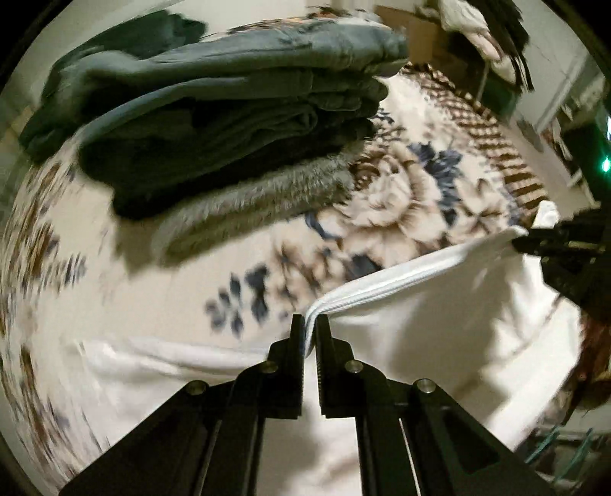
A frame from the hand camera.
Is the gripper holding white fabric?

Yes, it's pinching the white fabric.

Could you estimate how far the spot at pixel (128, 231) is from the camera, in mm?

316 mm

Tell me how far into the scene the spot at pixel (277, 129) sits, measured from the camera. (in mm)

185 mm

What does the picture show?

A robotic gripper is handling a white cloth on a floral-patterned cover, next to a pile of folded fabrics.

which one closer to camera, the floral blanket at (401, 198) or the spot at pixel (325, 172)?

the spot at pixel (325, 172)

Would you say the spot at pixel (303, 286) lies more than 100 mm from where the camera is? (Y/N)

Y

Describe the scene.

A black two-fingered gripper pinches the edge of a white cloth, while another dark device holds the cloth on the right. Beneath it is a cream cover with a floral pattern, and a stack of folded dark and grey clothes or fabrics sits at the upper left. More of the room, with some hanging fabric, is visible in the background.

